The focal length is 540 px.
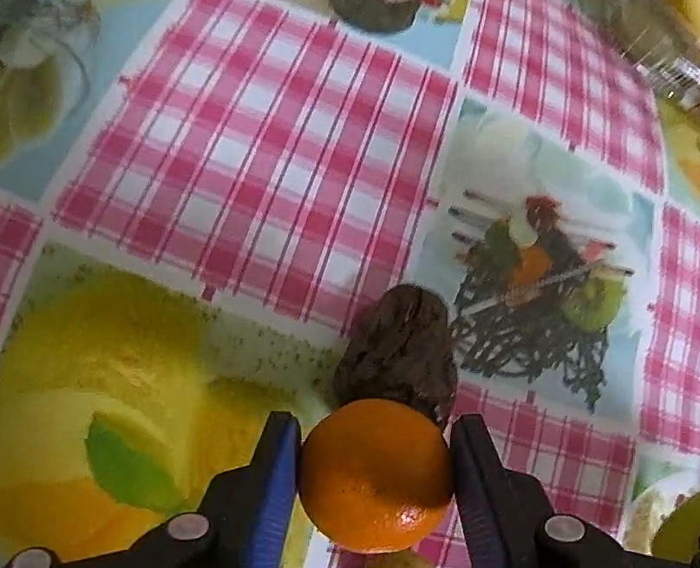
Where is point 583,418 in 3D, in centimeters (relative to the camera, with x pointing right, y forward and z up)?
(9.6, 20.0, -5.6)

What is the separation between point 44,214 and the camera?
0.525 ft

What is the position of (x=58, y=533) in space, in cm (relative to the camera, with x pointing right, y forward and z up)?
(-9.1, 13.4, -7.7)

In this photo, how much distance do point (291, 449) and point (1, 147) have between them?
154mm

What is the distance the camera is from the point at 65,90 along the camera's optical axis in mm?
175

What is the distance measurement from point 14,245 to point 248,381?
3.66 inches

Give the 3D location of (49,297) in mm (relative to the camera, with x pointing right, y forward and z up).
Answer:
(-98, 154, -4)

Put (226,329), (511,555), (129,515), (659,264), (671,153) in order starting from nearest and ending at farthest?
(511,555)
(129,515)
(226,329)
(659,264)
(671,153)

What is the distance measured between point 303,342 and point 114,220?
7.7 cm

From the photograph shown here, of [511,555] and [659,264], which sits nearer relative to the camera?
[511,555]

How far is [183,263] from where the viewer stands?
0.171 metres

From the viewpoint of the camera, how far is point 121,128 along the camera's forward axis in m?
0.177

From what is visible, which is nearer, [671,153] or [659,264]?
[659,264]

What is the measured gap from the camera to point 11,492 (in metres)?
0.133

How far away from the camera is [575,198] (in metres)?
0.229

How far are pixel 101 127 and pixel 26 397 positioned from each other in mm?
99

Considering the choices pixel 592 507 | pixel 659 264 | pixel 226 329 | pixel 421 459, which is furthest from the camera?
pixel 659 264

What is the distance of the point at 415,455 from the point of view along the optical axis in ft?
0.351

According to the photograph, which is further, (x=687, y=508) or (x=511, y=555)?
(x=687, y=508)

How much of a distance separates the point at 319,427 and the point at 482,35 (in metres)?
0.217

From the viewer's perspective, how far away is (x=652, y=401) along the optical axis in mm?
215

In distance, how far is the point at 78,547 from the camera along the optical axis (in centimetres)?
13.5
